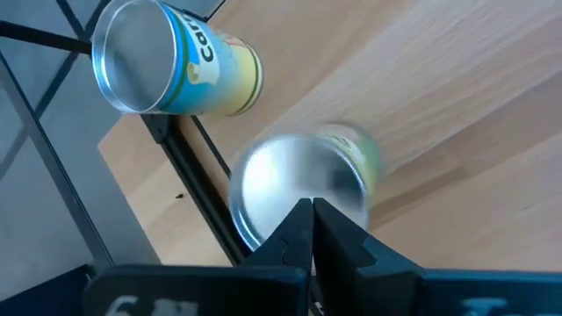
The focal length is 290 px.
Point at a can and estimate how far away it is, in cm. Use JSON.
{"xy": [176, 68], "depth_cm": 15.5}
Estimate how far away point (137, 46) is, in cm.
16.0
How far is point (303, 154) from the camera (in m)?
0.130
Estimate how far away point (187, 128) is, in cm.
32.5
